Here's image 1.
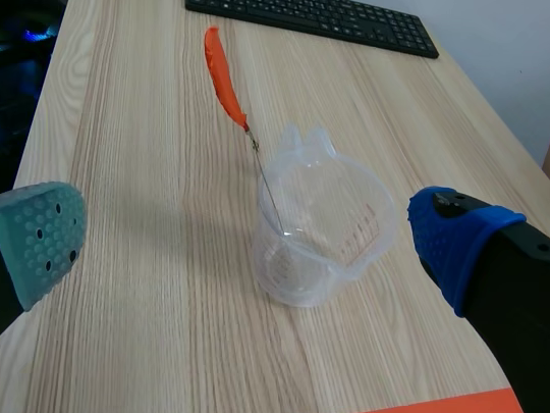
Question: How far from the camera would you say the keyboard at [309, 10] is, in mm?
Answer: 597 mm

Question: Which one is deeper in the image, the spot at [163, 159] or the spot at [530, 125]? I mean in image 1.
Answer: the spot at [530, 125]

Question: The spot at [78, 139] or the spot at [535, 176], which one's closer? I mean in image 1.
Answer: the spot at [78, 139]

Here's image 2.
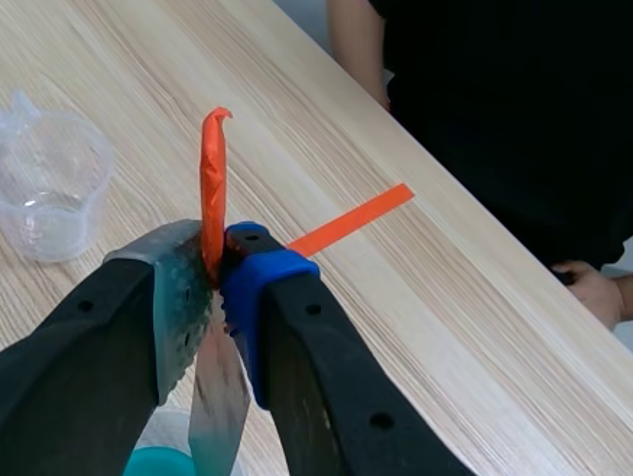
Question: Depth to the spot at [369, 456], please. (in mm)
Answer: 62 mm

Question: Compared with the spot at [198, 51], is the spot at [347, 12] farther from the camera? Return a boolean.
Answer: true

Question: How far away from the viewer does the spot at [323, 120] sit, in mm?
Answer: 617 mm

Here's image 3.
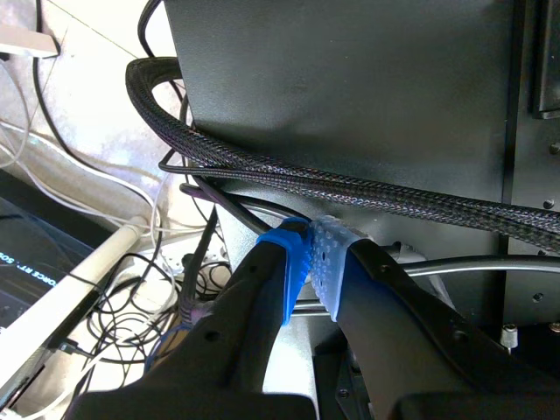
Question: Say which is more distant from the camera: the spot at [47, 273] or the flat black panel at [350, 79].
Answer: the spot at [47, 273]

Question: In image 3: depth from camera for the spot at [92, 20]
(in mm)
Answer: 801 mm

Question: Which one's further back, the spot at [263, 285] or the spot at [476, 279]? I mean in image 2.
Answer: the spot at [476, 279]

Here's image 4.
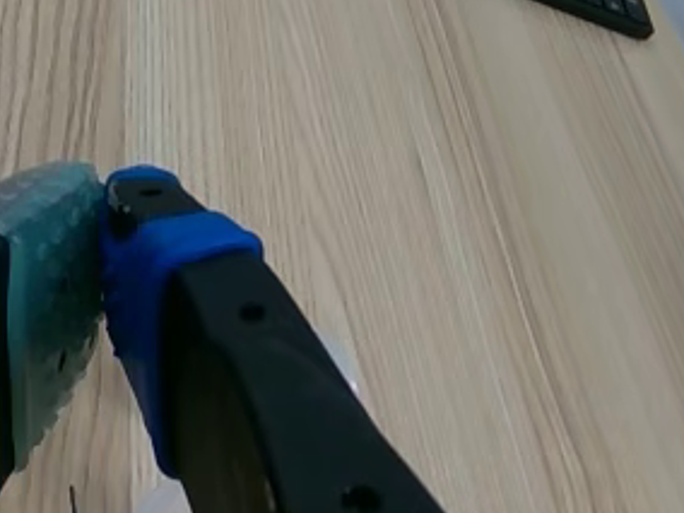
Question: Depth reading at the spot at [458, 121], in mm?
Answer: 455 mm

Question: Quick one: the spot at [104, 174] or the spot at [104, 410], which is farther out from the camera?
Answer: the spot at [104, 174]

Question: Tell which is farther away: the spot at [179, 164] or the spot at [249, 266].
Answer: the spot at [179, 164]

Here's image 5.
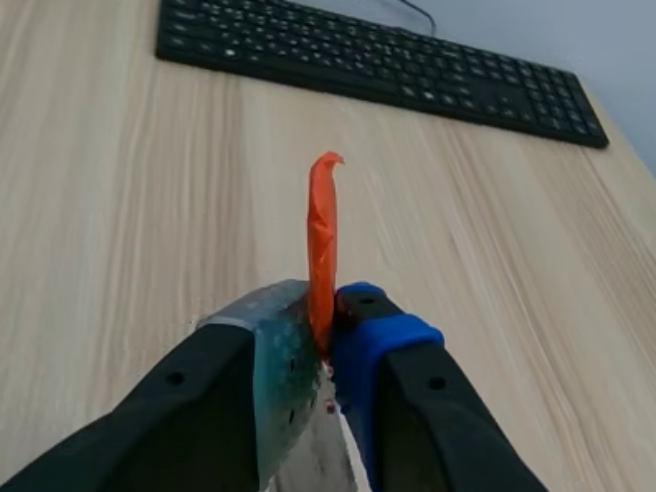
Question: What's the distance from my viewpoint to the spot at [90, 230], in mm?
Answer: 366 mm

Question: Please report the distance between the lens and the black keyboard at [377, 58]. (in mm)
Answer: 574 mm

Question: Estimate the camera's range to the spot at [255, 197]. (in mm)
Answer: 422 mm

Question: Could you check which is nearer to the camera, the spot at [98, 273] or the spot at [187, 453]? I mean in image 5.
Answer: the spot at [187, 453]

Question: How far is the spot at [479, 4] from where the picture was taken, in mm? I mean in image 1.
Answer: 680 mm

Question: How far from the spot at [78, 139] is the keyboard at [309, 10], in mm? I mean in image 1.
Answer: 415 mm

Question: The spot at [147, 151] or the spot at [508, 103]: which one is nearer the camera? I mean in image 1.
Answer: the spot at [147, 151]

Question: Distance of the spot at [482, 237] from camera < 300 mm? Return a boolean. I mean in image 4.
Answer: false

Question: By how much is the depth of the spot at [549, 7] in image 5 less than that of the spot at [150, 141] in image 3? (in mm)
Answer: 217 mm

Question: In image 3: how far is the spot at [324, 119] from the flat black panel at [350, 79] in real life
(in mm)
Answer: 21 mm

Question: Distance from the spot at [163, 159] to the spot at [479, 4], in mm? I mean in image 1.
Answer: 648 mm

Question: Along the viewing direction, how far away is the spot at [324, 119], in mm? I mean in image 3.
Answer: 164 mm

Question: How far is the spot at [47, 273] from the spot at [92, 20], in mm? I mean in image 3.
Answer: 688 mm

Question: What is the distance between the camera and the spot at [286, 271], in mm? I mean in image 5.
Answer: 381 mm

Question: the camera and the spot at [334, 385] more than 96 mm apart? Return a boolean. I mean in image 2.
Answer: false

